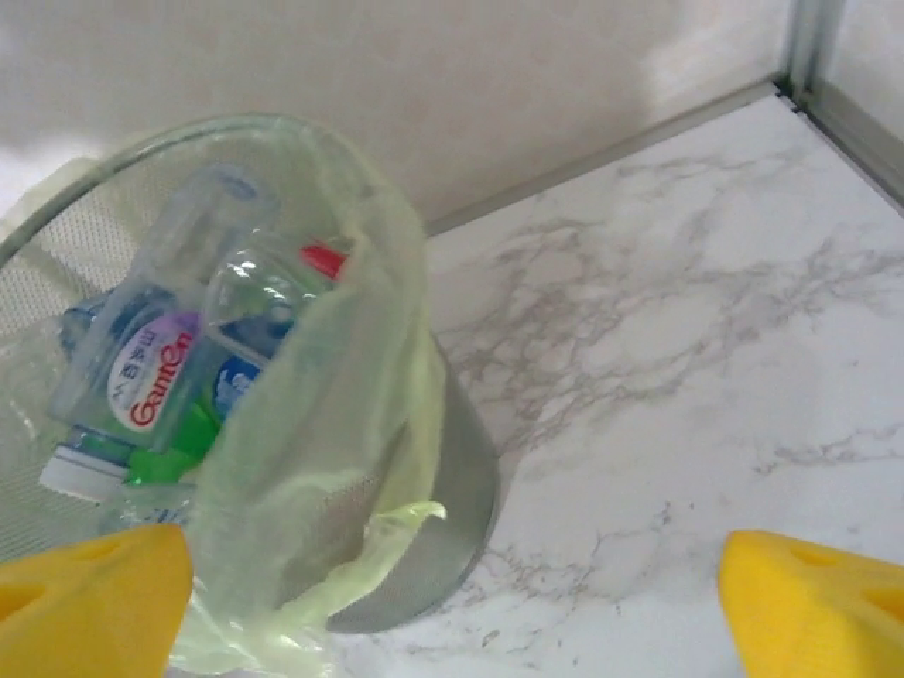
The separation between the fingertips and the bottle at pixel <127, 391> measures 0.217 metres.
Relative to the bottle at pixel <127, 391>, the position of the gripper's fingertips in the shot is lower.
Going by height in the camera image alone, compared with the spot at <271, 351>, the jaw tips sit lower.
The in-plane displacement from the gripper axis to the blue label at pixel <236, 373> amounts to 0.112 metres to the left and 0.060 metres down.
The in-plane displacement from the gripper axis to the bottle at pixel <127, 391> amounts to 0.150 metres to the left and 0.053 metres down.
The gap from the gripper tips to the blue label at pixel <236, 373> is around 0.221 metres.
